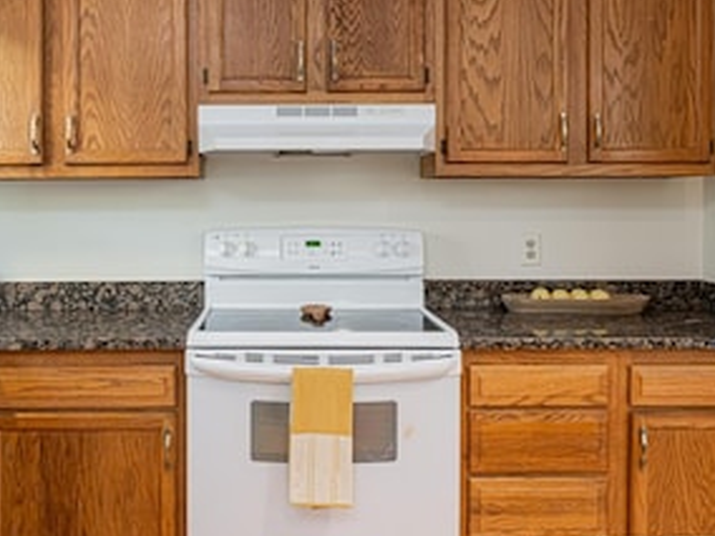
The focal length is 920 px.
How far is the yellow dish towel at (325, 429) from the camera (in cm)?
250.4
